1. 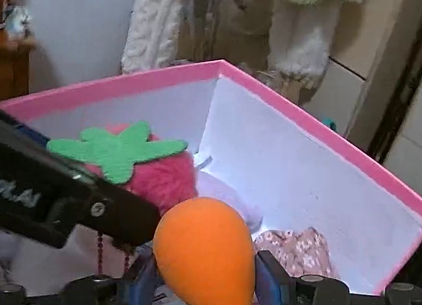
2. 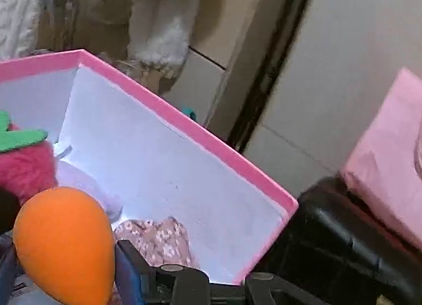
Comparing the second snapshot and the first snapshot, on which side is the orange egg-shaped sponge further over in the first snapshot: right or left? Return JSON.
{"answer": "right"}

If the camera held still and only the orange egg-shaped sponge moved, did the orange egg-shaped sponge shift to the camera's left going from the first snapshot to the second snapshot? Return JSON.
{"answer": "yes"}

